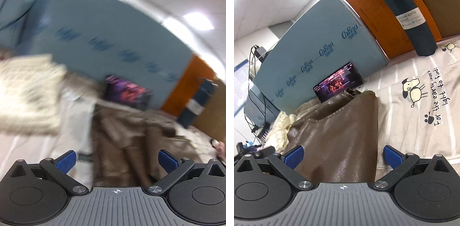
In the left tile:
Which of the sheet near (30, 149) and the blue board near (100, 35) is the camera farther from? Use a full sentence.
Between the sheet near (30, 149) and the blue board near (100, 35), the one lying at greater depth is the blue board.
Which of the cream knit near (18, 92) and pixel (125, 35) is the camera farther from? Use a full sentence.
Between the cream knit near (18, 92) and pixel (125, 35), the one lying at greater depth is pixel (125, 35).
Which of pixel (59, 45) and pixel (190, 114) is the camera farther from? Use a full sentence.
Between pixel (59, 45) and pixel (190, 114), the one lying at greater depth is pixel (190, 114).
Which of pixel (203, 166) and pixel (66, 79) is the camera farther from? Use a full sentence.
Between pixel (203, 166) and pixel (66, 79), the one lying at greater depth is pixel (66, 79).
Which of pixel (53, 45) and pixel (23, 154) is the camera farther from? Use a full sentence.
Between pixel (53, 45) and pixel (23, 154), the one lying at greater depth is pixel (53, 45).
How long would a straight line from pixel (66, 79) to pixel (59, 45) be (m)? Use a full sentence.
A string stretched from pixel (66, 79) to pixel (59, 45) would measure 0.090 m.
